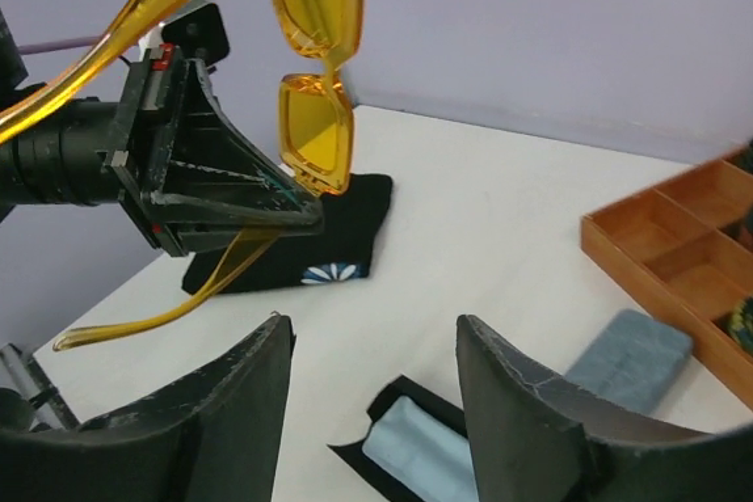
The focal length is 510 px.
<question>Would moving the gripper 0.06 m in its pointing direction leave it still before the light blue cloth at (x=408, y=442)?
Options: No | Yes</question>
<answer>Yes</answer>
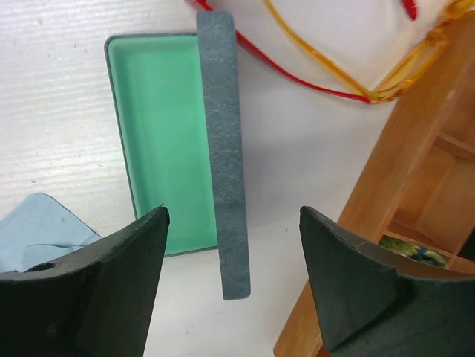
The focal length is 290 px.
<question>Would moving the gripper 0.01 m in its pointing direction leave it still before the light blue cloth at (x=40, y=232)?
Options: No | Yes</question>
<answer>Yes</answer>
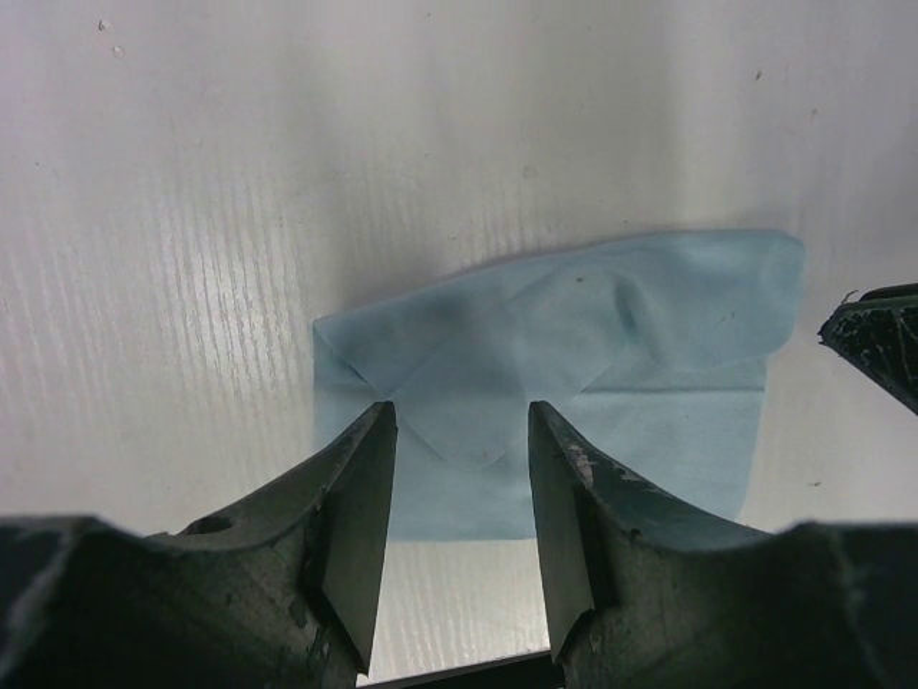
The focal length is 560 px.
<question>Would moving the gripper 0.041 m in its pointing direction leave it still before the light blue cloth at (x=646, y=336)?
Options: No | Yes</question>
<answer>No</answer>
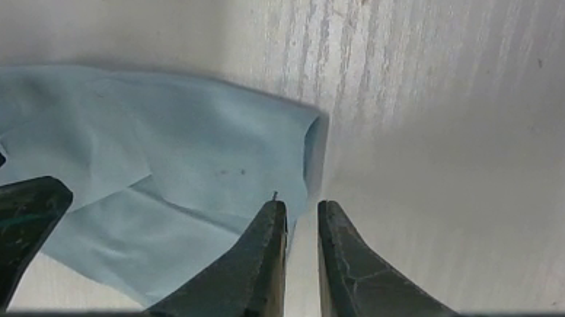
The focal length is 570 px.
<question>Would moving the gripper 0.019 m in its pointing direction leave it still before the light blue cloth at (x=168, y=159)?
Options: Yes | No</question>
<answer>Yes</answer>
